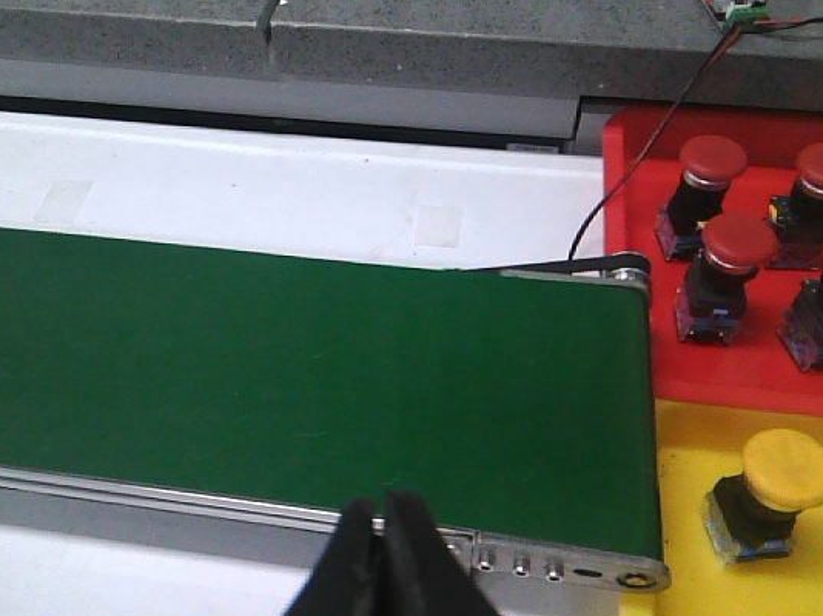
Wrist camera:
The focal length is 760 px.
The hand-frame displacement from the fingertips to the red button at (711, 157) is 18.9 cm to the right, 1.9 cm up and 35.9 cm forward.
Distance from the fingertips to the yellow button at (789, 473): 26.9 cm.
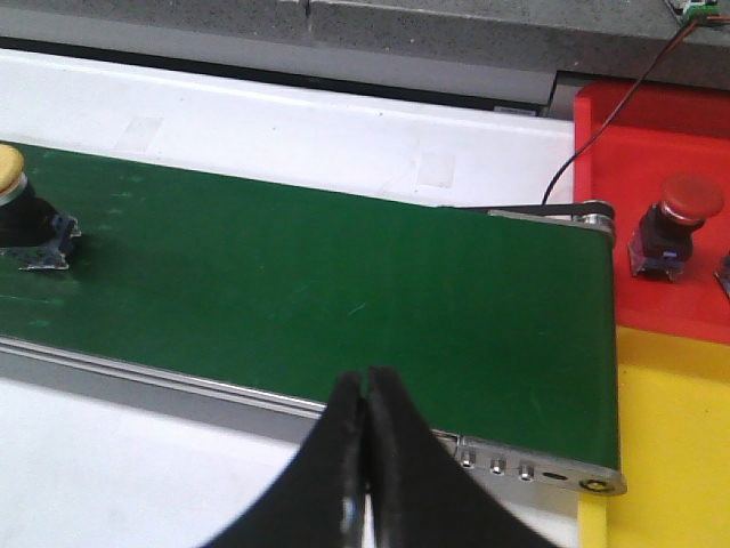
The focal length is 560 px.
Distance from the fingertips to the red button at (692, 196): 32.8 cm.
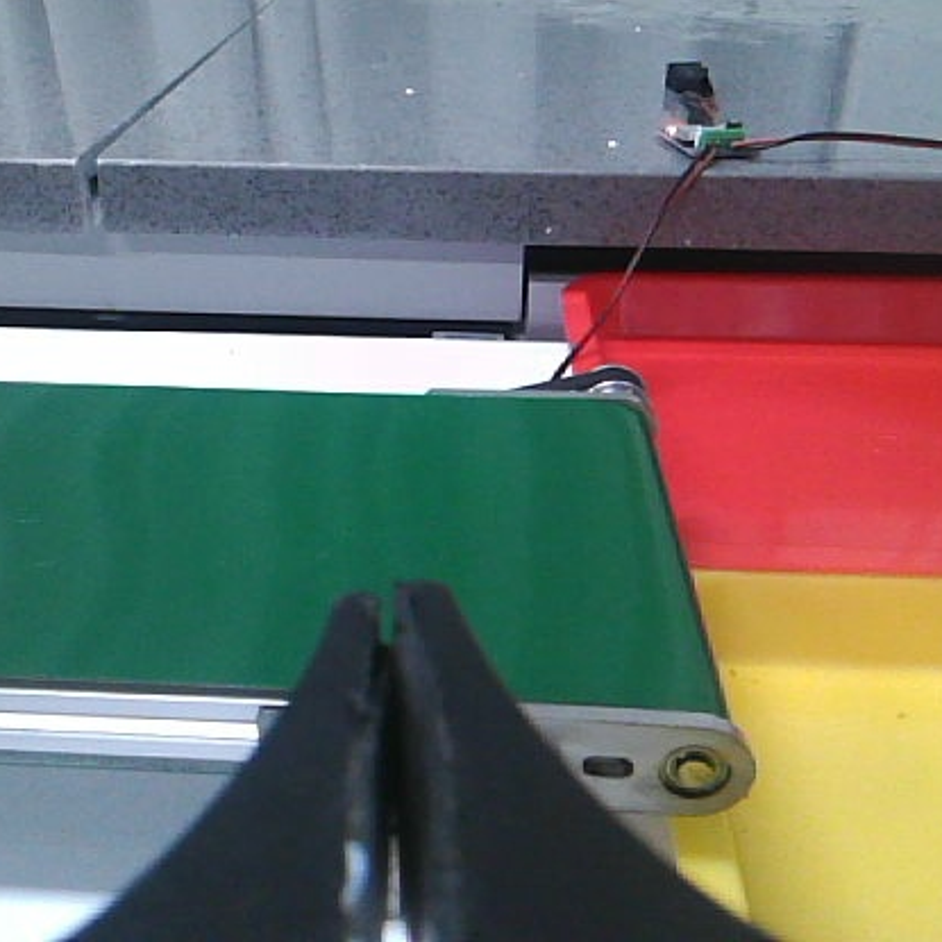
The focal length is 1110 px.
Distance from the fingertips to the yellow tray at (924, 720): 29.3 cm.
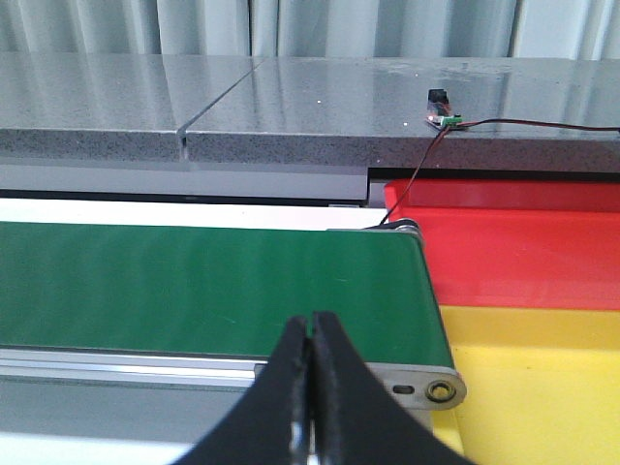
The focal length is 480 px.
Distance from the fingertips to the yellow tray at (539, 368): 29.4 cm.
